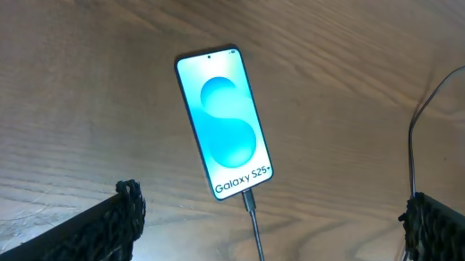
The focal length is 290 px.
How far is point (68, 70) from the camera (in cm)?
25.9
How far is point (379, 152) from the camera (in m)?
0.438
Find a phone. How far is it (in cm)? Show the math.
Location: (210, 68)
Opposite edges: (204, 49), (244, 189)
Span in pixels = √((244 − 204)² + (189 − 49)²) = 146 px
Actual span ≈ 15.8 cm
Distance from the camera = focal length × actual span / span in pixels = 290 × 15.8 / 146 = 31.4 cm
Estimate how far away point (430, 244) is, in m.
0.086
